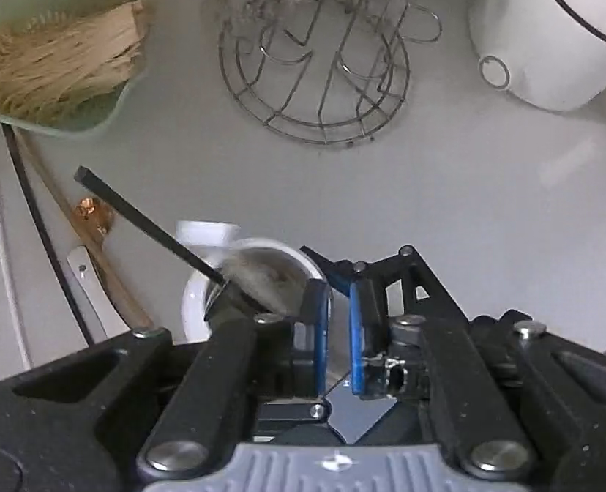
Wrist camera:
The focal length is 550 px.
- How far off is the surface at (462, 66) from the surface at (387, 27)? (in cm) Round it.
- Roughly 8 cm.
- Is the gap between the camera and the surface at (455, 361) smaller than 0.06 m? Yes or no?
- no
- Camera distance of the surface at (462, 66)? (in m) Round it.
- 0.50 m.
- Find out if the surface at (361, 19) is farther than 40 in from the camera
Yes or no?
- no
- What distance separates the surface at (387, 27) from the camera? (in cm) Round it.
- The depth is 49 cm.
